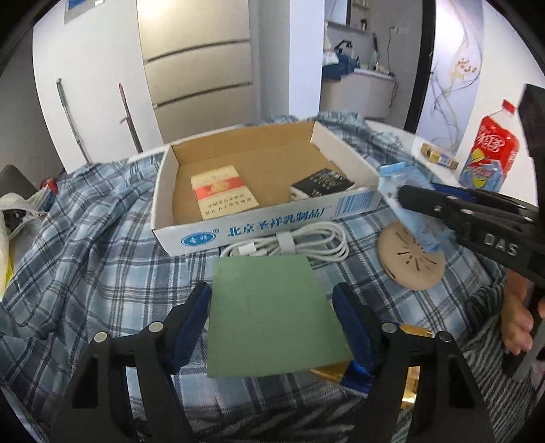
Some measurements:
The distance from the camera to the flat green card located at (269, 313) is 10.6 cm.
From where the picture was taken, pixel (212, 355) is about 8.2 cm away.
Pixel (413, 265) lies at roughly 16.1 cm from the camera.
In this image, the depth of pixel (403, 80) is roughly 125.9 cm.
